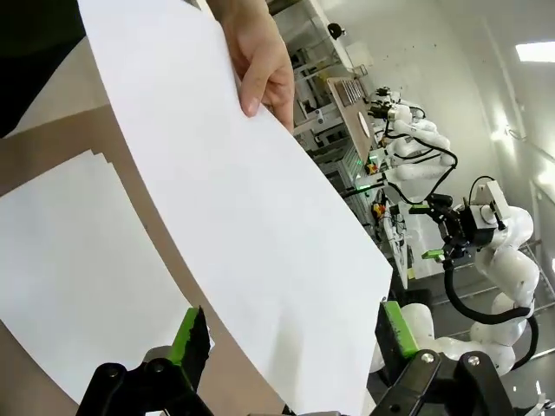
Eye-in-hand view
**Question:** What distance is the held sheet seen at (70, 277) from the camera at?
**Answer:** 0.28 m.

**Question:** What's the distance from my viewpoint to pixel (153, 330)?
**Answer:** 0.35 m.

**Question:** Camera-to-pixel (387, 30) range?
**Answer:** 3.98 m.

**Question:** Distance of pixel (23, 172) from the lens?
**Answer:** 0.25 m.

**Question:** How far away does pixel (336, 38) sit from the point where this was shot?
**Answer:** 2.73 m.

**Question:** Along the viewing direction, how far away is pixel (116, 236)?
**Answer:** 0.34 m.

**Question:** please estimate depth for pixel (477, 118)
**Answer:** 4.02 m.

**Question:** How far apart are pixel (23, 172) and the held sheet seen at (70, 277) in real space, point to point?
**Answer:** 0.13 m.

